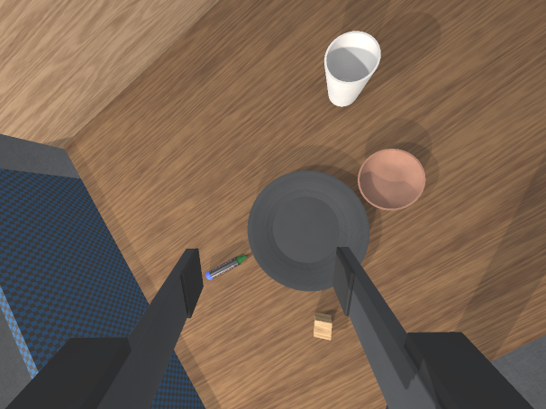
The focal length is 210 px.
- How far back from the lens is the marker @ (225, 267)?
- 0.425 m
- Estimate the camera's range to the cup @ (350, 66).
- 0.371 m
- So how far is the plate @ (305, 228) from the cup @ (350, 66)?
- 0.298 m
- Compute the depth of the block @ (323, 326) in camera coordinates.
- 0.378 m
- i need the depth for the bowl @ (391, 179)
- 0.384 m
